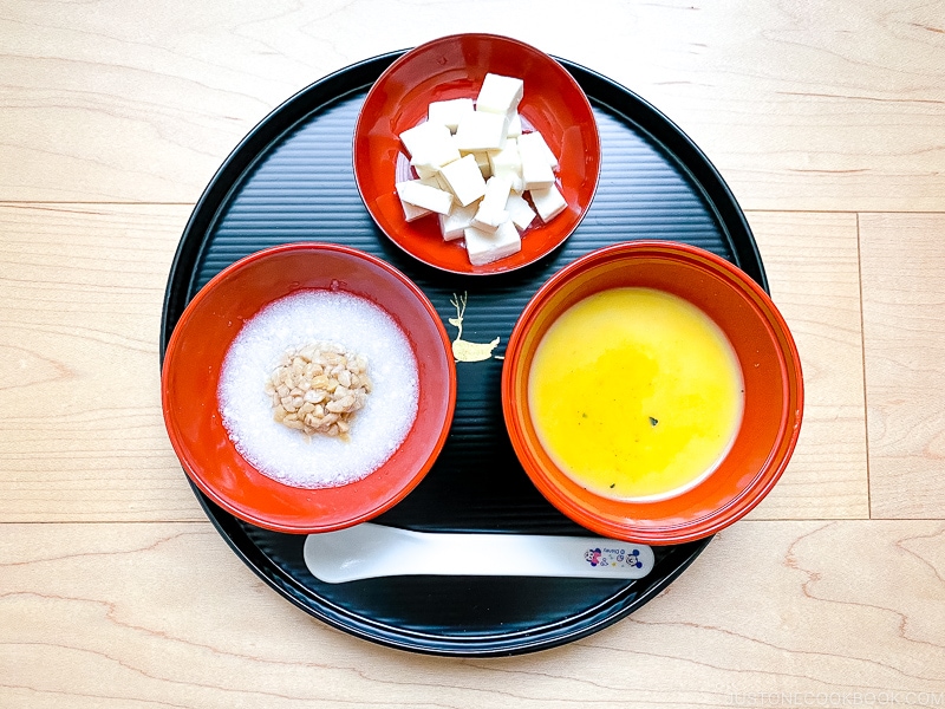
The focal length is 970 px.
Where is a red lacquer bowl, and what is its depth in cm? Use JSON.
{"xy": [755, 364], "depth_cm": 36.6}
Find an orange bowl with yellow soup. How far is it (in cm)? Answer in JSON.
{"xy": [653, 392], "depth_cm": 37.2}
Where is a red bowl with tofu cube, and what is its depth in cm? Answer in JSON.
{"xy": [476, 148], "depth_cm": 37.4}
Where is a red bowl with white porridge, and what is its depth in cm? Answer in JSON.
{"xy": [249, 355], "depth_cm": 38.2}
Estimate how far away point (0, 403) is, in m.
0.410
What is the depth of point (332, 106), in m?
0.394
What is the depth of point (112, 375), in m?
0.409
